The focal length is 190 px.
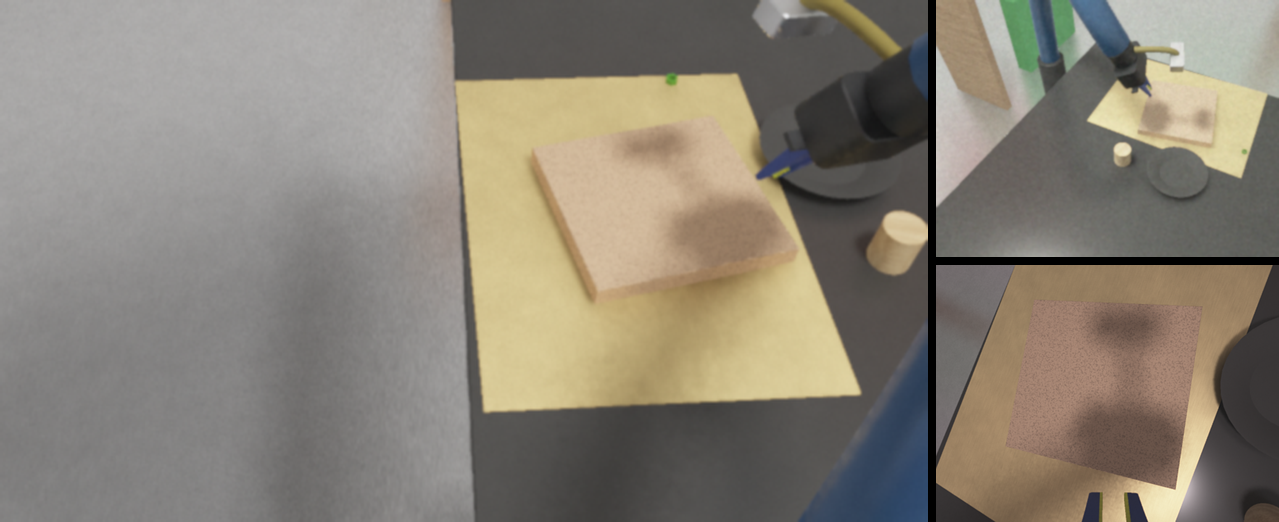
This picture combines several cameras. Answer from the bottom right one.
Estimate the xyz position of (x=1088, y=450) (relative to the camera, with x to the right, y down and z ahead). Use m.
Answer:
(-0.022, 0.064, 0.211)

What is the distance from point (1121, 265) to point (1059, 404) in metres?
0.199

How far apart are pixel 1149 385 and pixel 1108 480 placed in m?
0.124

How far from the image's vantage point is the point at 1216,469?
202 millimetres

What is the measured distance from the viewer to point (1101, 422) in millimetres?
211

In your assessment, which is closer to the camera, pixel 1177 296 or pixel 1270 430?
pixel 1270 430

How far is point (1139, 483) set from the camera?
21.6 cm

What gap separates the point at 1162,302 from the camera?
0.231 m

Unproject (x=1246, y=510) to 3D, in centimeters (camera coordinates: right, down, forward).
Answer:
(14.3, 12.1, 19.3)

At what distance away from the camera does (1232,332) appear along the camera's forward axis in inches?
8.31

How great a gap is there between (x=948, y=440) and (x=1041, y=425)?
0.557ft

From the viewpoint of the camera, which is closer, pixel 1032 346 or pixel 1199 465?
pixel 1199 465

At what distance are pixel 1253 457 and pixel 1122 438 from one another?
0.450 feet

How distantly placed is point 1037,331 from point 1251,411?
10.31 inches

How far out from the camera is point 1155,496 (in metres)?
0.212

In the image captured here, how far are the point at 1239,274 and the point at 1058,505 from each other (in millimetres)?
350

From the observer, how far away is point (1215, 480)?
201 mm

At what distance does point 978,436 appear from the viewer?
26.8cm

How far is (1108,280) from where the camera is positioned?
0.248 m

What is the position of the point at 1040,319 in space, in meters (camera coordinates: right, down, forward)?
(-0.088, -0.096, 0.240)
